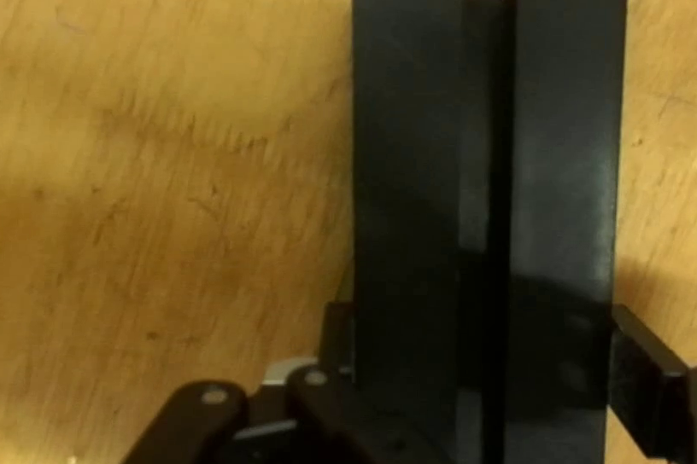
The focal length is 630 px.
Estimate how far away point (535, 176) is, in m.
0.15
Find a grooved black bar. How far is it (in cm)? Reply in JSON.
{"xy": [569, 11], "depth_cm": 14.5}
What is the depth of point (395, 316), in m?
0.15
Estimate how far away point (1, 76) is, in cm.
16.0
